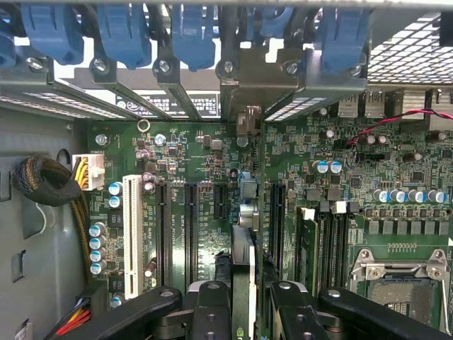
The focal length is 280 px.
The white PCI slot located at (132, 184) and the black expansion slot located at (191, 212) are 45 mm apart.
